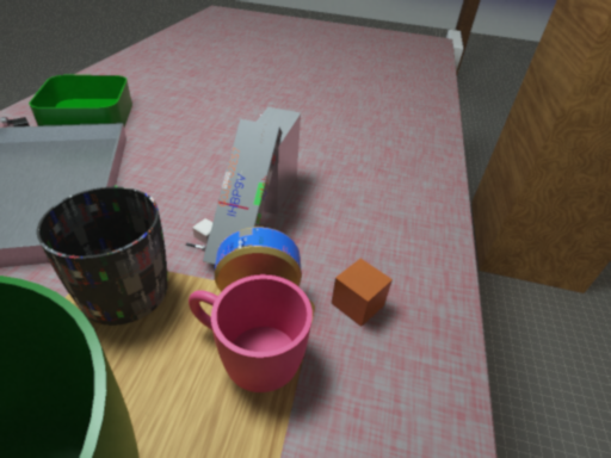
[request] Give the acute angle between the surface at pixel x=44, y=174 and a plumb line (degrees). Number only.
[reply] 90
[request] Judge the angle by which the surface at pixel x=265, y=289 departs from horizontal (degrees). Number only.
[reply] 88
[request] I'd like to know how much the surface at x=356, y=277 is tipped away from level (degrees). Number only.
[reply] 0
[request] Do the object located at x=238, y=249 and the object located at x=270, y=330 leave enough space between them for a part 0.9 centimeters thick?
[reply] yes
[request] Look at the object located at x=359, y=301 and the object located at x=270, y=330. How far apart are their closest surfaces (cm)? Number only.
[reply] 5.5
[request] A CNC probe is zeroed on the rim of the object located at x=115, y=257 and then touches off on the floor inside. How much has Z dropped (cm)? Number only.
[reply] 9.4
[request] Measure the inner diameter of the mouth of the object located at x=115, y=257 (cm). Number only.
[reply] 9.5
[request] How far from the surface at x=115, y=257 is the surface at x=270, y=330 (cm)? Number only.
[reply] 15.8
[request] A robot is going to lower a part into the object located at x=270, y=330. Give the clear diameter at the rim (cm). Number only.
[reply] 7.4
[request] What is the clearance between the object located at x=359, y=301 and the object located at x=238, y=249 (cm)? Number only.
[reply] 3.4
